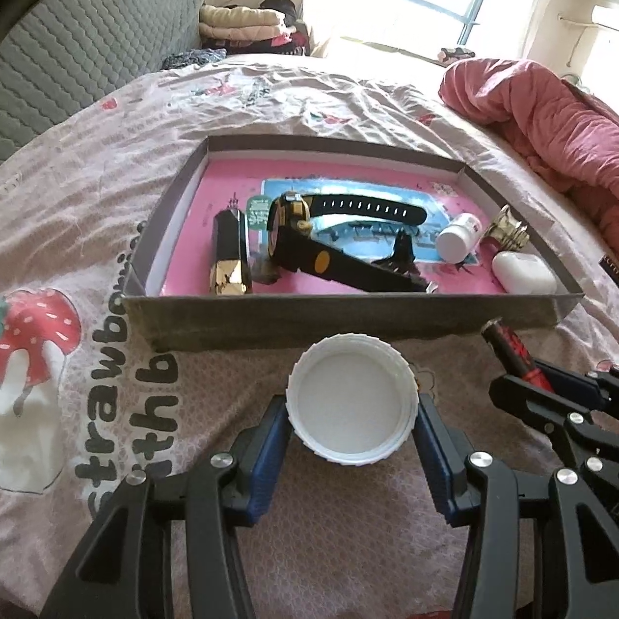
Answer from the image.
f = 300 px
- Does the white lid at x=351, y=389 surpass 3 centimeters in width? Answer yes or no.
= Yes.
- I'm wondering how far the white lid at x=351, y=389 is from the shallow grey box at x=179, y=323. In cm, please. Digits only.
= 8.2
- How far into the scene is the white lid at x=351, y=389, counting from the camera? In cm, please. Digits only.
= 11.1
